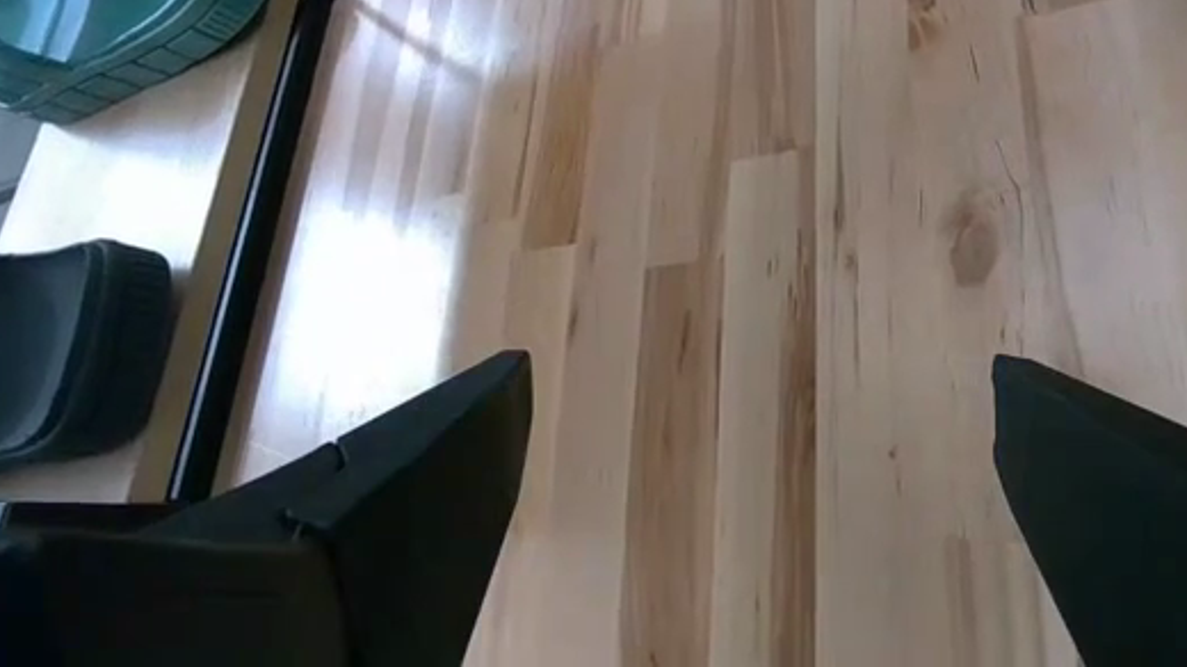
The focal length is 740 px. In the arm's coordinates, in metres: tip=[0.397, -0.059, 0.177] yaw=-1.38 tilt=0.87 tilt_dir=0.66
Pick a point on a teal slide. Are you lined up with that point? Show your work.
Teal slide: pixel (99, 19)
Where the gripper would land if it went straight down: (992, 501)
Offset right in the image ≈ -0.368 m
Offset up in the image ≈ 0.235 m
Image right, in the arm's axes = (cos(yaw), sin(yaw)) = (cos(-1.38), sin(-1.38)) = (0.190, -0.982)
Image up, in the arm's axes = (-sin(yaw), cos(yaw)) = (0.982, 0.190)
Move = offset right · image right + offset up · image up = -0.368 · (0.190, -0.982) + 0.235 · (0.982, 0.190) = (0.161, 0.406) m
New position = tip + move = (0.397, -0.059) + (0.161, 0.406) = (0.558, 0.347) m
Distance to move = √(0.161² + 0.406²) = 0.437 m
Lined up (within 0.02 m)? 0.437 ≥ 0.02, so no
